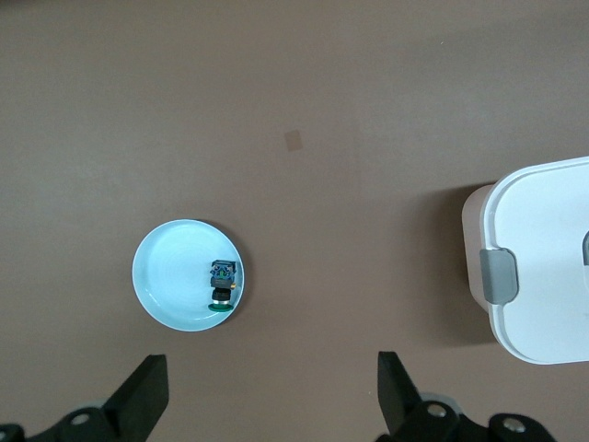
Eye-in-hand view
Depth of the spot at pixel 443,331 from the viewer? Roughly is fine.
Estimated at 572 millimetres.
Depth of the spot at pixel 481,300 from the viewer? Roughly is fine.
Estimated at 470 millimetres.
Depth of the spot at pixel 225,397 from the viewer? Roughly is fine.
Estimated at 607 millimetres.
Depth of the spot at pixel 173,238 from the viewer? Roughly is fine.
Estimated at 583 millimetres.
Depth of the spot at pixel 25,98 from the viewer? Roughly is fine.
Estimated at 580 millimetres.
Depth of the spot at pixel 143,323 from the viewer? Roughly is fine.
Estimated at 605 millimetres.
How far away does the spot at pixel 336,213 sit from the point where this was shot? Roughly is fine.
I'd say 565 millimetres.
